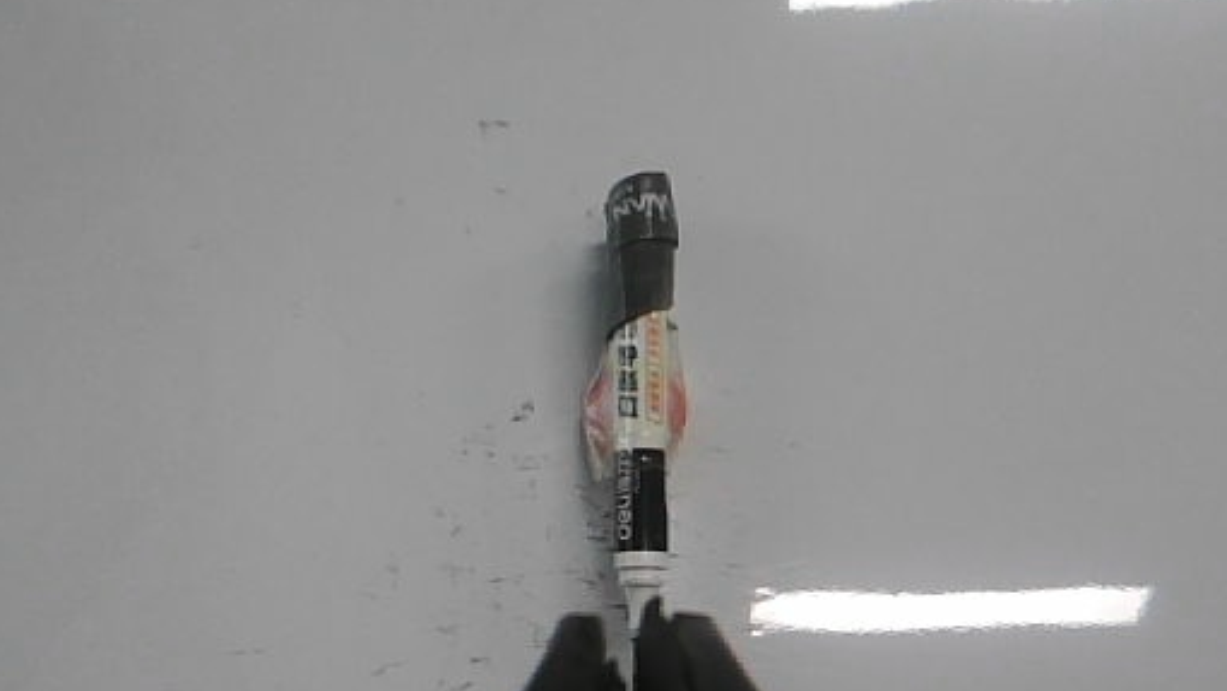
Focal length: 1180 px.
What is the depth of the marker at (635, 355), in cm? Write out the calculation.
True size ≈ 12.6 cm
Edge pixels: (635, 174), (635, 629)
Apparent size = 629 - 174 = 455 px
Distance from the camera = focal length × true size / apparent size = 1180 × 12.6 / 455 = 32.7 cm
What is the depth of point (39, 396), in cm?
35.1
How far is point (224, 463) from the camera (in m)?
0.347
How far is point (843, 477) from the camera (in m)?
0.343
